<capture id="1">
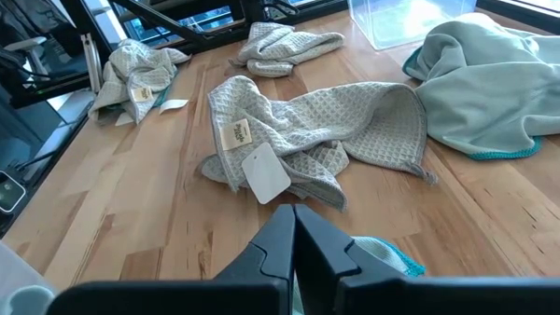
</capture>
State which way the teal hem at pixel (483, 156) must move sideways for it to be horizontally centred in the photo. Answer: left
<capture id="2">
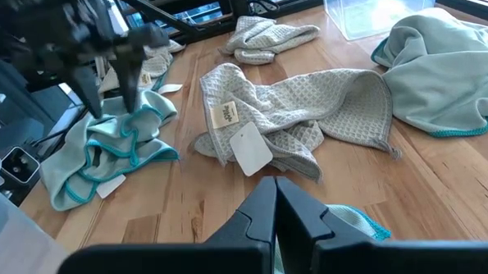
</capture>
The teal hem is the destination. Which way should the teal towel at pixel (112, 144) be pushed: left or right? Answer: right
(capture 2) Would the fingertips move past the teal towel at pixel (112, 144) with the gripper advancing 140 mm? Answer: no
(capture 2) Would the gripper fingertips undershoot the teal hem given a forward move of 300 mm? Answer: no
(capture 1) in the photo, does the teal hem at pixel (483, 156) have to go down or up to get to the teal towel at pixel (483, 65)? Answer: up
